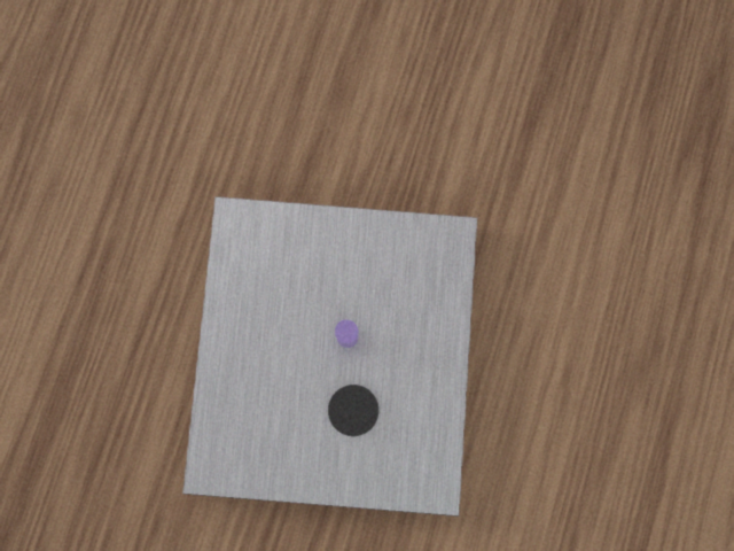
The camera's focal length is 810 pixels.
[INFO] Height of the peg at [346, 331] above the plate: 0.033 m
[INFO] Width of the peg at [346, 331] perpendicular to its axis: 0.010 m
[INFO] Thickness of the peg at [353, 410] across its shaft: 0.023 m
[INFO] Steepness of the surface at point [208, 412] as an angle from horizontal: 0°
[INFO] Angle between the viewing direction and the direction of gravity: 8°
